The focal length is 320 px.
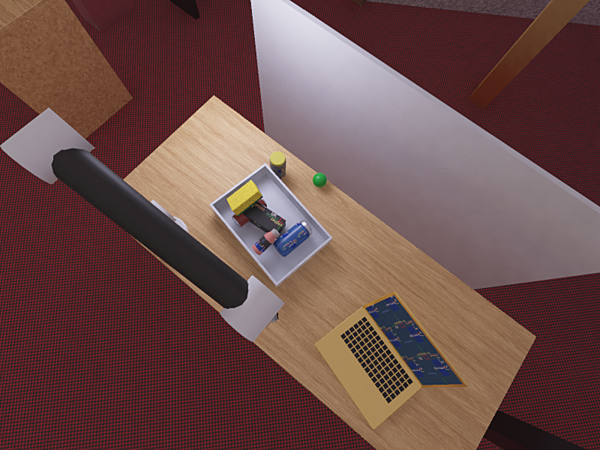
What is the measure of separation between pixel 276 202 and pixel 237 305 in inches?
25.32

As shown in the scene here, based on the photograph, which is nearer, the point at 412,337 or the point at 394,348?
the point at 412,337

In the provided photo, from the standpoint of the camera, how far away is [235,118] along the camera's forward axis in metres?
1.33

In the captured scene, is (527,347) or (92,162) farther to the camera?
(527,347)

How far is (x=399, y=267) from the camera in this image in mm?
1191

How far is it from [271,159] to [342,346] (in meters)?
0.71

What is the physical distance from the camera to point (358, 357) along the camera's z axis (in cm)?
108.5

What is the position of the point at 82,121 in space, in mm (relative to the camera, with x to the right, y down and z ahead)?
(-1509, -714, 2188)

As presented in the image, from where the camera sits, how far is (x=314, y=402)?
6.240ft

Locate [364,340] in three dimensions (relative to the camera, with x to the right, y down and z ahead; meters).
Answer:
(0.223, 0.401, 1.101)

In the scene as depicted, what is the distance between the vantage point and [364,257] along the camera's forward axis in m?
1.19

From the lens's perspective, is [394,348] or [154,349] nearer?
[394,348]

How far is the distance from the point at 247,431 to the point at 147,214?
1.74m

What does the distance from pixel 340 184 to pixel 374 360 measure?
3.593ft

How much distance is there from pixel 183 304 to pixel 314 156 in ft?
4.09

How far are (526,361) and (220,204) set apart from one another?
216.4 centimetres

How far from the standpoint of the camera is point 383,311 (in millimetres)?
1048

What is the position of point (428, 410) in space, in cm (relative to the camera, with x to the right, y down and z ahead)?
(43.2, 62.4, 106.2)

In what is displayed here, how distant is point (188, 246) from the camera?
0.62 meters

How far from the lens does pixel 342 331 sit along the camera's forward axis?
110.6 cm

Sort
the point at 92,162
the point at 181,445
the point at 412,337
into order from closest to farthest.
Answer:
the point at 92,162 → the point at 412,337 → the point at 181,445

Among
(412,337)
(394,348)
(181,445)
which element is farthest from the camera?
(181,445)

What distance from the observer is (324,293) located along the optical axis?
1150 millimetres
